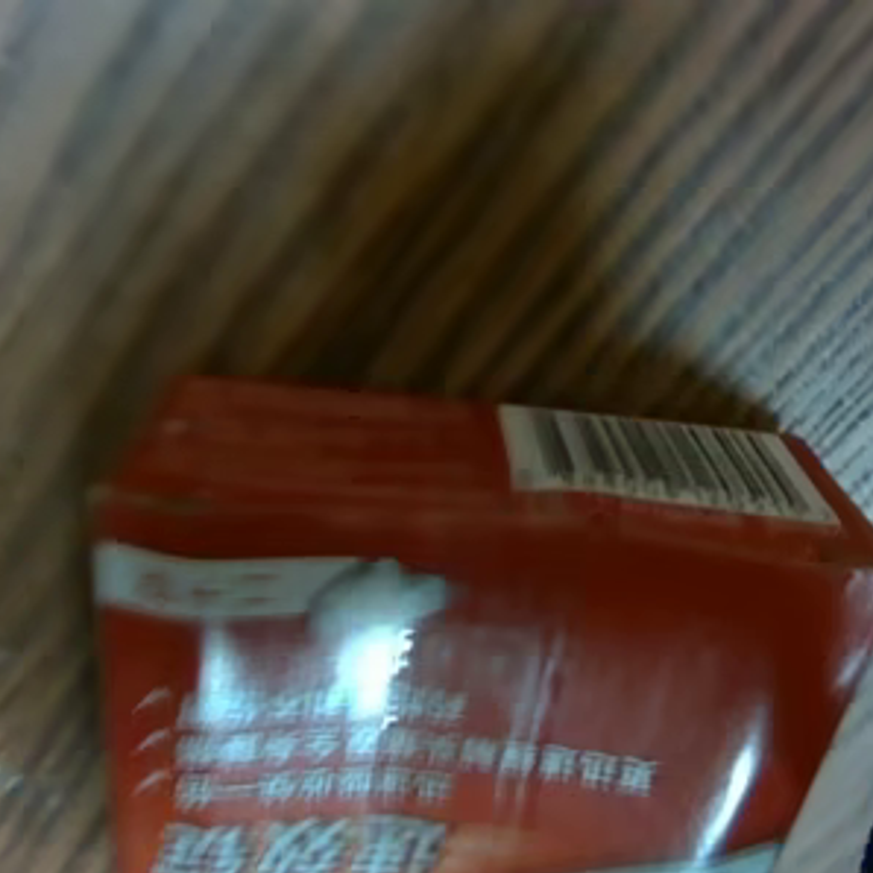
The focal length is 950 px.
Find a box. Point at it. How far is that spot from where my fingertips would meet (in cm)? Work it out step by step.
Where the fingertips would meet: pixel (388, 872), depth ≈ 9.5 cm
Box: pixel (493, 625), depth ≈ 8.2 cm
Forward = object depth - fingertip depth = 8.2 - 9.5 = -1.3 cm
Right of the fingertips ≈ 0.9 cm
Down from the fingertips ≈ -2.6 cm
Total distance = sqrt(forward^2 + right^2 + down^2) = sqrt((-1.3)^2 + 0.9^2 + (-2.6)^2) = 3.0 cm
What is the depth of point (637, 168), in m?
0.096
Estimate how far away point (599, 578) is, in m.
0.081
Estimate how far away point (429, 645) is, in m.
0.083
